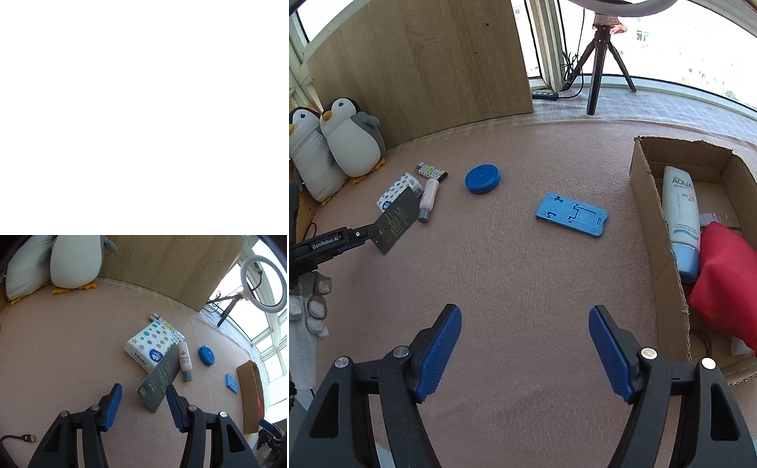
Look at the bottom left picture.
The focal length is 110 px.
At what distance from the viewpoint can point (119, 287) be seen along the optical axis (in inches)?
9.12

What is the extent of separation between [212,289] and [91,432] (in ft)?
1.415

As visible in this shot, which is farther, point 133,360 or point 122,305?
point 122,305

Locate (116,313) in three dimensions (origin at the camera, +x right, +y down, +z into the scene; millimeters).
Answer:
(-50, -79, 185)

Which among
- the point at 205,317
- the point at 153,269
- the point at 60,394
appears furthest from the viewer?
the point at 205,317

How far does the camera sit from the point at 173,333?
202mm

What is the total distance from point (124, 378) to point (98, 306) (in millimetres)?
140

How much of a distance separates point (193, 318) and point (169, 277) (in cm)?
14.1

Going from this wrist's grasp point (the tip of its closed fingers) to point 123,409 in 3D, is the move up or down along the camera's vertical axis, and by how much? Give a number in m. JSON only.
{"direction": "down", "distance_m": 0.028}

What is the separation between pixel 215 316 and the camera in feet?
1.390

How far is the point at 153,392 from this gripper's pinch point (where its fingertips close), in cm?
1.5

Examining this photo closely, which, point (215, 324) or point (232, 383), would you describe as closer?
point (232, 383)

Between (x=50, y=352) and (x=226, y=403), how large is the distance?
0.359 meters

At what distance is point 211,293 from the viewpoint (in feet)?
0.903

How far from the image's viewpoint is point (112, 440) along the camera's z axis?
0.099 meters

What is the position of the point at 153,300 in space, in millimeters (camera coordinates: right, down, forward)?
(23, -144, 253)

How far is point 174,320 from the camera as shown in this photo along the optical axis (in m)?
0.244

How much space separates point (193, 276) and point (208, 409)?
0.346 metres

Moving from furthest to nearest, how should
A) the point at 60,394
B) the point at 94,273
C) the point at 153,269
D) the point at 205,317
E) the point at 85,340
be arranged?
1. the point at 205,317
2. the point at 153,269
3. the point at 94,273
4. the point at 85,340
5. the point at 60,394

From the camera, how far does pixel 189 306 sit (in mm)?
323

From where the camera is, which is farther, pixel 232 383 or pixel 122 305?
pixel 232 383

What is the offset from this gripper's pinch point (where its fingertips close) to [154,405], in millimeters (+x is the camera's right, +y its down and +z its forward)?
(13, 28, 2)

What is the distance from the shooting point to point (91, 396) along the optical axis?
114 mm

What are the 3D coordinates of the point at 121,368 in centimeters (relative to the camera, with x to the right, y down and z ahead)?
(-3.1, 1.5, 14.4)

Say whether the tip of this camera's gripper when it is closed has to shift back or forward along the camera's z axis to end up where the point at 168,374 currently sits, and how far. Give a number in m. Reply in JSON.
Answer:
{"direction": "forward", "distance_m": 0.024}

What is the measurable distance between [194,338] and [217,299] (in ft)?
1.025

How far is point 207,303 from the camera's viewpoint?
39.0cm
